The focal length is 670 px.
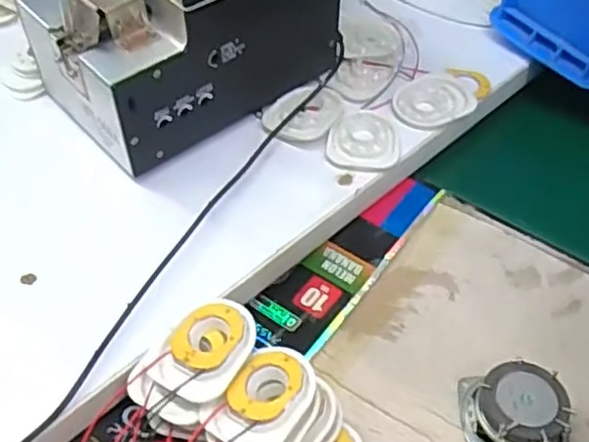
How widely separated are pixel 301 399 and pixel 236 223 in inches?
5.46

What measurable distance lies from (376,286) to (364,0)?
27.8 cm

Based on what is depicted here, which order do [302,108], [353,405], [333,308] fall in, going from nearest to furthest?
[353,405], [333,308], [302,108]

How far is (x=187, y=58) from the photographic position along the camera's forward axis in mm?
410

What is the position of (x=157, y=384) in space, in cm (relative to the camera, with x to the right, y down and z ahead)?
(-7.1, 8.5, 34.1)

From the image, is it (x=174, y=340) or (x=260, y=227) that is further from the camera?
(x=260, y=227)

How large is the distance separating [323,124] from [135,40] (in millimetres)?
140

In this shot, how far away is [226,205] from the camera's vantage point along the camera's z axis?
1.412 feet

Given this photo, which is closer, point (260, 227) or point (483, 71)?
point (260, 227)

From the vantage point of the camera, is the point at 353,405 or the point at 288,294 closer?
the point at 353,405

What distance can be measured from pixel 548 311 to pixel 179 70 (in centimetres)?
27.1

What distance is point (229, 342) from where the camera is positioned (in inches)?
13.68

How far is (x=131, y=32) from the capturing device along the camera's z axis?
41.0 cm

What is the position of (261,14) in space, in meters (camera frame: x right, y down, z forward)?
(-0.021, -0.132, 0.431)

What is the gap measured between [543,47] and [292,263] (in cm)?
26.8

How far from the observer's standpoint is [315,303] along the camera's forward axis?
421 millimetres

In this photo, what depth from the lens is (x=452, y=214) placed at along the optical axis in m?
0.459

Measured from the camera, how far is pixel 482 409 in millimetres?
355

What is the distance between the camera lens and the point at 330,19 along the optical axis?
47.8cm

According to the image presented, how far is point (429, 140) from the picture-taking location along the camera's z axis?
476 mm

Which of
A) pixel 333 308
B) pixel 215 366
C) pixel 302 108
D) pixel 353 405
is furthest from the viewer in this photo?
pixel 302 108

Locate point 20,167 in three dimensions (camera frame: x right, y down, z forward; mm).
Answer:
(-201, -39, 486)
